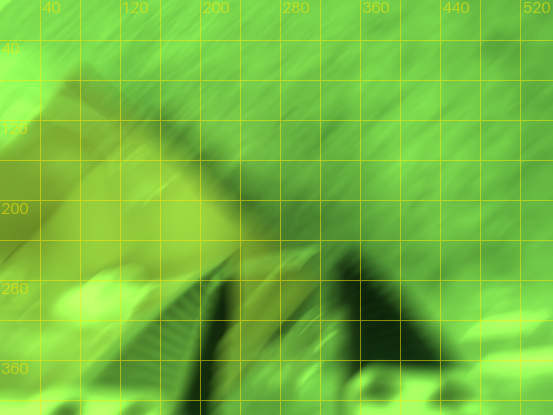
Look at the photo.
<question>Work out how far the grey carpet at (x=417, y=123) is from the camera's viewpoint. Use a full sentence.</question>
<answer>In this image, the depth of the grey carpet at (x=417, y=123) is roughly 0.186 metres.</answer>
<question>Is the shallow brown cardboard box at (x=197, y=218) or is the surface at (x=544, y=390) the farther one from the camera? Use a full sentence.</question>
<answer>Of the two, the shallow brown cardboard box at (x=197, y=218) and the surface at (x=544, y=390), the farther is the shallow brown cardboard box at (x=197, y=218).</answer>
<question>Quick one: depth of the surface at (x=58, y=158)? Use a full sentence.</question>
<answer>The depth of the surface at (x=58, y=158) is 0.214 metres.</answer>
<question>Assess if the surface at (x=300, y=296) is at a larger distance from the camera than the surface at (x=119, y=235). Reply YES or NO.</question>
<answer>NO.</answer>
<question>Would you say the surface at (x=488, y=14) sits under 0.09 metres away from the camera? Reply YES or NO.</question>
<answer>NO.</answer>
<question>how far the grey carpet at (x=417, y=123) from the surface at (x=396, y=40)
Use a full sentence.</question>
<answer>The grey carpet at (x=417, y=123) and the surface at (x=396, y=40) sit about 0.043 metres from each other.</answer>
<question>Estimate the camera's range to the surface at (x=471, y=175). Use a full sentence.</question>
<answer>Relative to the camera, the surface at (x=471, y=175) sits at a depth of 0.176 metres.</answer>
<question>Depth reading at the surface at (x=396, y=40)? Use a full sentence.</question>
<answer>The surface at (x=396, y=40) appears at a camera distance of 0.195 metres.</answer>
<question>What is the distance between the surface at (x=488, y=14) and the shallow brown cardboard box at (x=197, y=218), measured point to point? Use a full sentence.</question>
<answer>From the surface at (x=488, y=14) to the shallow brown cardboard box at (x=197, y=218) it is 0.167 metres.</answer>
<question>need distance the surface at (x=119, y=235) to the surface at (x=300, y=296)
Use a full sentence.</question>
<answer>The Euclidean distance from the surface at (x=119, y=235) to the surface at (x=300, y=296) measures 0.104 metres.</answer>
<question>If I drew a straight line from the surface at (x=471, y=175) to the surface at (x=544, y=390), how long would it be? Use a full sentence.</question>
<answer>The distance separating the surface at (x=471, y=175) and the surface at (x=544, y=390) is roughly 0.087 metres.</answer>
